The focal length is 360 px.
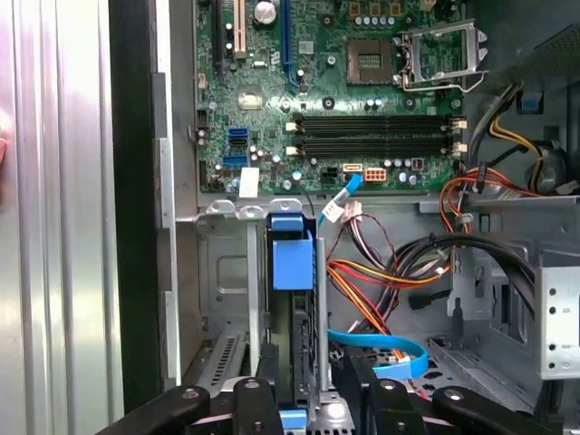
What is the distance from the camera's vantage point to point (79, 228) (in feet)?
1.127

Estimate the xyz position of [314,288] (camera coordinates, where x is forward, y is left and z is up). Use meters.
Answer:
(0.198, -0.013, -0.037)

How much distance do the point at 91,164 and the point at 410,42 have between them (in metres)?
0.319

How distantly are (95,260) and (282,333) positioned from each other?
239 millimetres

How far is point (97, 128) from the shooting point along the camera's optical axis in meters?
0.341

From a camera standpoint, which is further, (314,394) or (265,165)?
(265,165)

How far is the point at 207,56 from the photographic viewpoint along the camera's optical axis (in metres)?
0.322

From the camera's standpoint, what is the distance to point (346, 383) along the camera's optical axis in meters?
0.136

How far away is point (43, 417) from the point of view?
1.140ft

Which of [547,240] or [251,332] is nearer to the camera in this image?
[251,332]

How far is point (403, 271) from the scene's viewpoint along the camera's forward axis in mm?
294

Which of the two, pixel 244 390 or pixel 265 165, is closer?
pixel 244 390

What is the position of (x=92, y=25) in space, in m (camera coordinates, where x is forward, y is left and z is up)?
(0.338, 0.188, 0.188)

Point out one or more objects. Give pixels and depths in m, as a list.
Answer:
- disk (301, 337): 0.196 m

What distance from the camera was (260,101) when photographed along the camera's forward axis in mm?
324

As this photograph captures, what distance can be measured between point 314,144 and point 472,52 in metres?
0.155

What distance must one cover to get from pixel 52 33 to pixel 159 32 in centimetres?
24.6

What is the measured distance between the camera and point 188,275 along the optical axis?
29.9 cm
